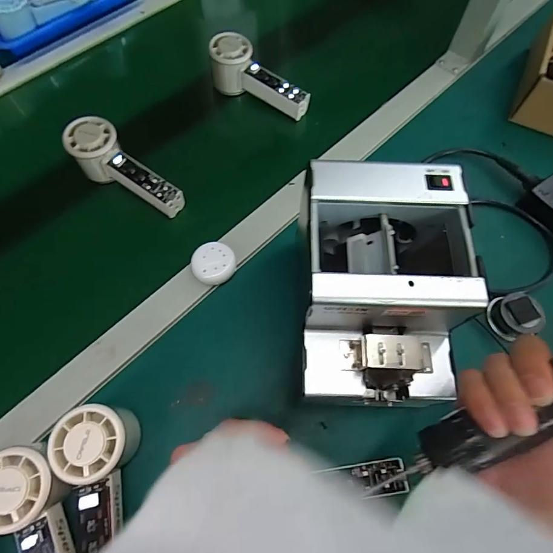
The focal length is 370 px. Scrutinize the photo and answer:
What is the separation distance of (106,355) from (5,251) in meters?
0.232

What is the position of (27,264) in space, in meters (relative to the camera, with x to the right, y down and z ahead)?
(-0.326, -0.016, 0.488)

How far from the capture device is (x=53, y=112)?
2.196 feet

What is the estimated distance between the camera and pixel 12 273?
0.478 metres

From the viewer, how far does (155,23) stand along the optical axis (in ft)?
2.507

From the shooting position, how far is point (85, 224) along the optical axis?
0.512 metres

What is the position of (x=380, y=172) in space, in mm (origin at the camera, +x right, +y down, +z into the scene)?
(85, -85, 302)

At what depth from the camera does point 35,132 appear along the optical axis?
2.150 feet

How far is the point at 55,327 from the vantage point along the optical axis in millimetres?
499

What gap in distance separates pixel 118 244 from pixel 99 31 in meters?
0.403

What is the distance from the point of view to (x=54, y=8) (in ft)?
1.906

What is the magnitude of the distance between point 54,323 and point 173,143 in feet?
0.957

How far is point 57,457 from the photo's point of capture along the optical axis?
0.287m

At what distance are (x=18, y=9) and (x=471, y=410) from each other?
0.768 metres

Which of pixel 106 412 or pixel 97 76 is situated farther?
pixel 97 76

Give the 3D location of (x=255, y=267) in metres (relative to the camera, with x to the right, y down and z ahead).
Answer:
(-0.024, -0.010, 0.416)

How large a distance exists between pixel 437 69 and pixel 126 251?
54.8cm

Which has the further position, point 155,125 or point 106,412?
point 155,125

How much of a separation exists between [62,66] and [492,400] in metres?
0.783

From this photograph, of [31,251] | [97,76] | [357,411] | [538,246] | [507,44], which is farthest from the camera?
[97,76]

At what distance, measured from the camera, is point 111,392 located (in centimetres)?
35.6

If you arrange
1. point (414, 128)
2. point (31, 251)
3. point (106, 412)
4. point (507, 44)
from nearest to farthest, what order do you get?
point (106, 412) → point (31, 251) → point (414, 128) → point (507, 44)

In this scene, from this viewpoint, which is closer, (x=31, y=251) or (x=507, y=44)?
(x=31, y=251)
